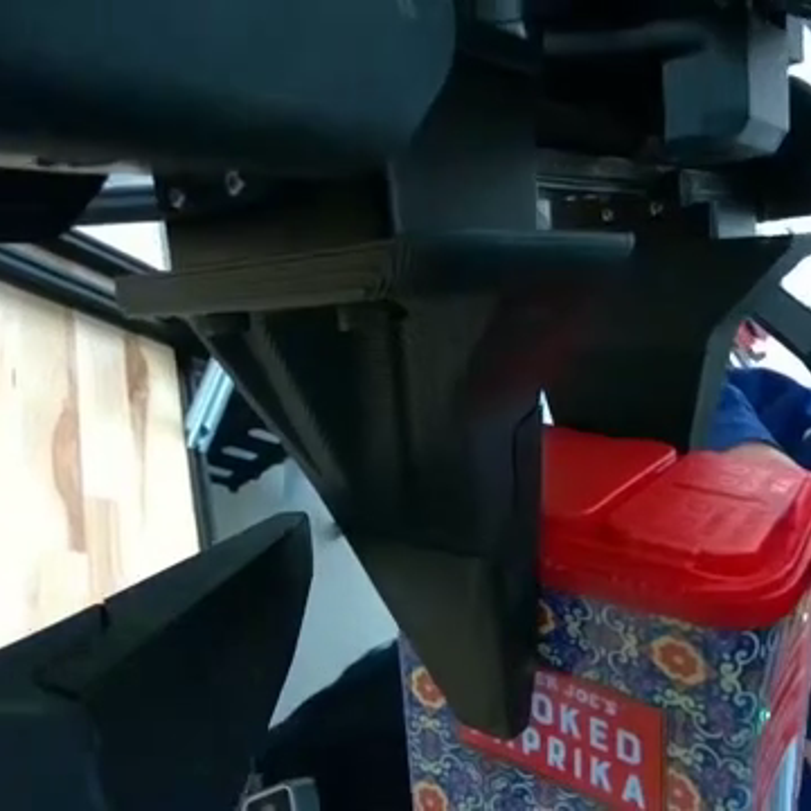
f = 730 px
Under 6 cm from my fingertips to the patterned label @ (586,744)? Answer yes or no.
yes
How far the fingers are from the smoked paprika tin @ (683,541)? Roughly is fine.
2 cm
